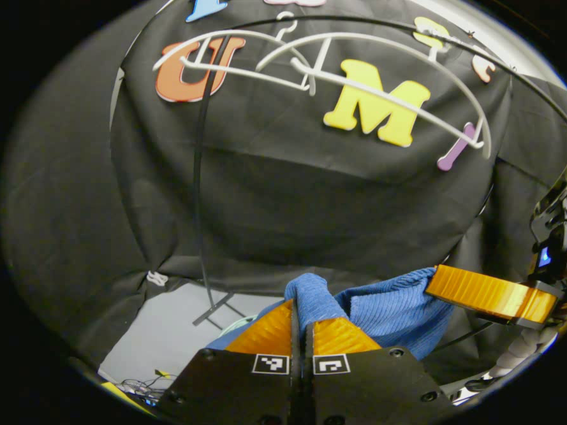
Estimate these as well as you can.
**Let me check the distance from the surface at (273, 166) to the surface at (374, 75). (Unit: cm) Leave out the unit.**
49.0

**How far back from the lens is the surface at (374, 75)? (Unit: cm) Leave out the unit.**
44.1

**Along the viewing direction, how far away is the surface at (381, 146)? (Unit: cm) Leave out the unit.**
59.3

**What is the distance between the camera and the surface at (273, 166)? (Unit: cm) Leave out the unit.**
68.5

**Camera distance of the surface at (191, 179)? (Unit: cm) Leave out the unit.**
73.4

**In this picture, how far from the camera is the surface at (340, 329)? (Unit: cm) Leave out the unit.**
9.2

**how far the surface at (381, 146) from the surface at (418, 88)
(Unit: cm) Leave out the unit.**
28.2

